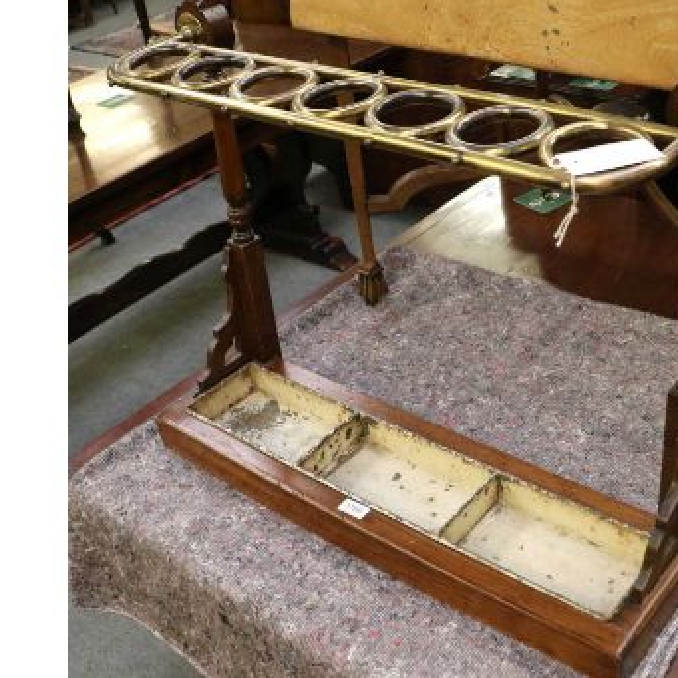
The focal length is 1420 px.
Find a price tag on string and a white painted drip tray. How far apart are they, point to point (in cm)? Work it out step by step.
Price tag on string: pixel (595, 166), depth ≈ 133.3 cm
White painted drip tray: pixel (434, 488), depth ≈ 176.6 cm
Difference across the image ≈ 39.4 cm
Depth difference = 176.6 − 133.3 = 43.3 cm
Distance = √(difference across the image² + depth difference²) = √(39.4² + 43.3²) = 58.5 cm
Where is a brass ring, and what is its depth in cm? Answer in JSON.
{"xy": [583, 132], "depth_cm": 144.3}
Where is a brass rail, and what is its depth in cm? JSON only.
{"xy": [418, 144], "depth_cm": 143.8}
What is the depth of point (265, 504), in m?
1.784
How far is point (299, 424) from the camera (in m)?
1.917
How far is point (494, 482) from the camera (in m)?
1.696
